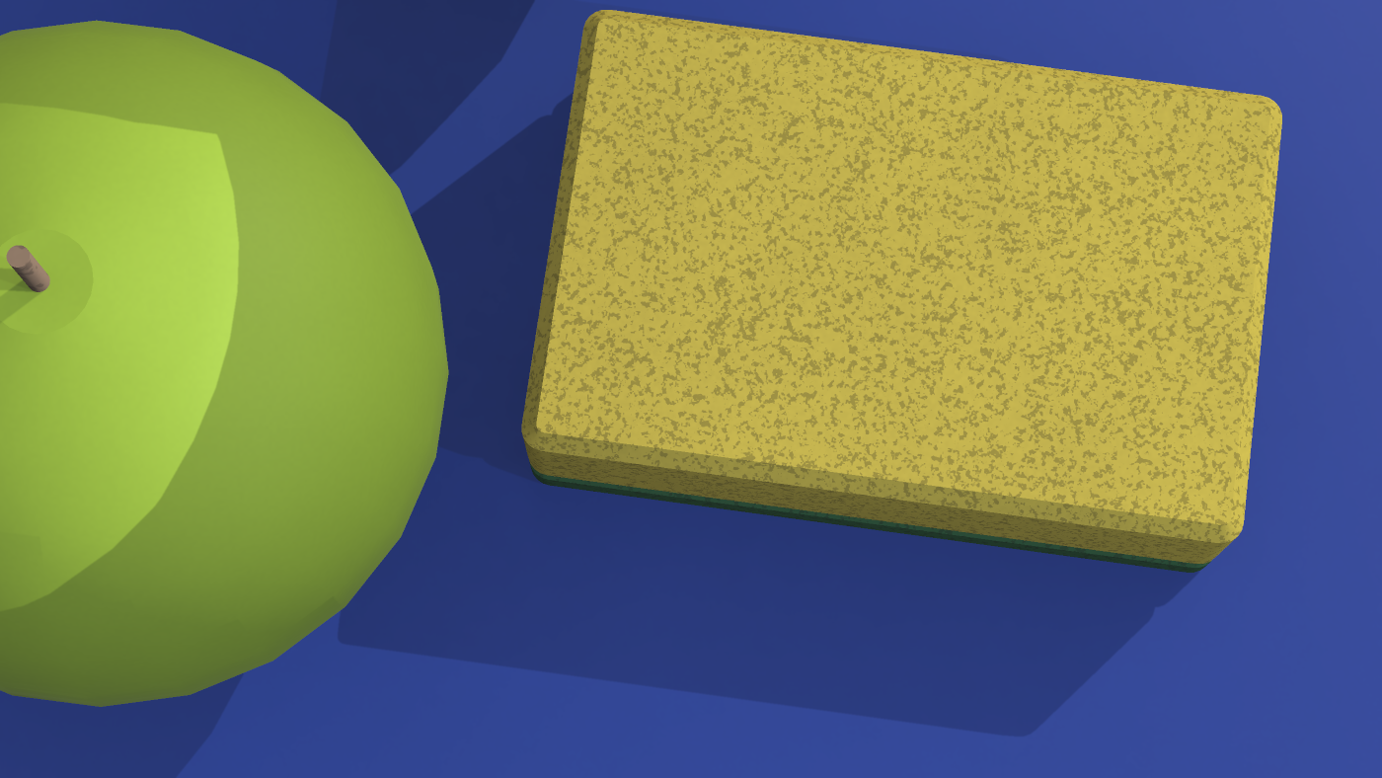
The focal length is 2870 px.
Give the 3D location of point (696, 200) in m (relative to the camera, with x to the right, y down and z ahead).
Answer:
(0.001, -0.025, 0.374)

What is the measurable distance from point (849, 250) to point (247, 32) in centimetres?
9.6

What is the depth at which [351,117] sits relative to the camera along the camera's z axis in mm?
404

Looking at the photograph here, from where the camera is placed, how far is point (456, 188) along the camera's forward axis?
1.318 feet

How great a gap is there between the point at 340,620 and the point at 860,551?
7.1 centimetres

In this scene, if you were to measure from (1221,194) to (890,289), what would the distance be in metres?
0.045

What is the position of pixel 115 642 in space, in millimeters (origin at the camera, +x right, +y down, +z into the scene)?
(-66, 29, 330)

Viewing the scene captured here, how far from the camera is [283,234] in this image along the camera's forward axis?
0.327 meters

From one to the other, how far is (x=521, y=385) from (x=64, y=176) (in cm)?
9.0

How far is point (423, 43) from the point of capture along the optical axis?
16.00 inches

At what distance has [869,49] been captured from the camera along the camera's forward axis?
0.380 m

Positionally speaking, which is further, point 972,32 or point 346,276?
point 972,32

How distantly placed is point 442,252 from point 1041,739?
0.106 meters

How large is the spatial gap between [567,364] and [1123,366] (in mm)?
72

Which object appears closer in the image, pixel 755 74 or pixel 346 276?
pixel 346 276

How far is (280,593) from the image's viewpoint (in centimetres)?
33.6

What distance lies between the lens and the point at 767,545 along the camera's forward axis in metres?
0.390

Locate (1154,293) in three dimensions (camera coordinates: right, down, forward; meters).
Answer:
(0.060, -0.012, 0.372)

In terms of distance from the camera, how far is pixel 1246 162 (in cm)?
37.6

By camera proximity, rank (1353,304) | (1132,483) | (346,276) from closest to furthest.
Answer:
(346,276)
(1132,483)
(1353,304)

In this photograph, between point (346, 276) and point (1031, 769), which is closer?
point (346, 276)

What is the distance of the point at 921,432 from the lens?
1.206 ft

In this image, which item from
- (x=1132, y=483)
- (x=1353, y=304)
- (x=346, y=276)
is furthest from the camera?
(x=1353, y=304)
